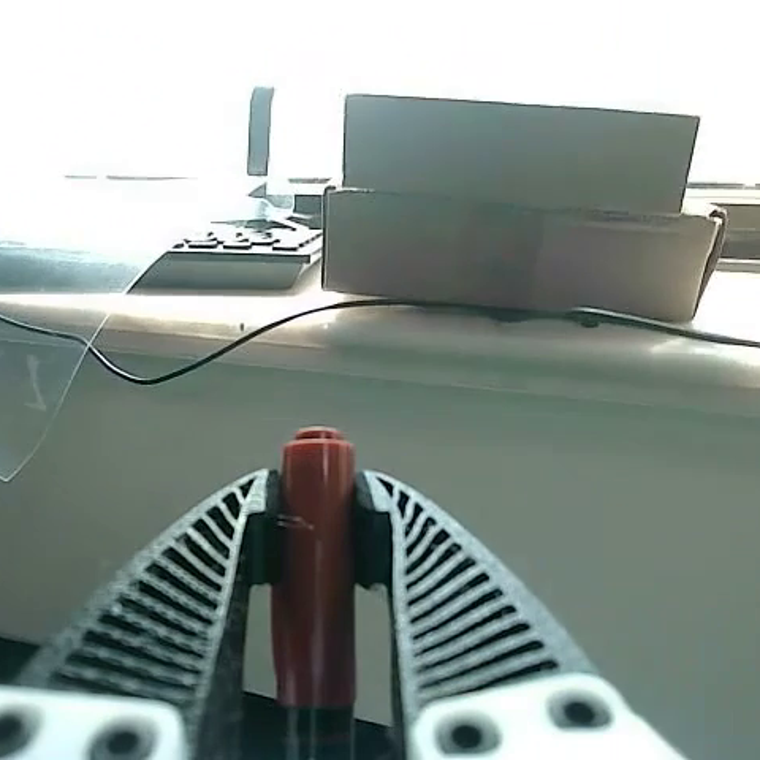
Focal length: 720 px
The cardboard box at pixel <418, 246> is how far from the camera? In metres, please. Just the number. 0.348
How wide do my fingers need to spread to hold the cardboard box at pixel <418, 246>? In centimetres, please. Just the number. 4.8
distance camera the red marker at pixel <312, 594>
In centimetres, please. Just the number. 12.6
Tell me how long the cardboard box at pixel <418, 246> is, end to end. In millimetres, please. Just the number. 182
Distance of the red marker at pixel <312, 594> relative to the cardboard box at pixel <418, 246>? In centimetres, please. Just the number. 24.7
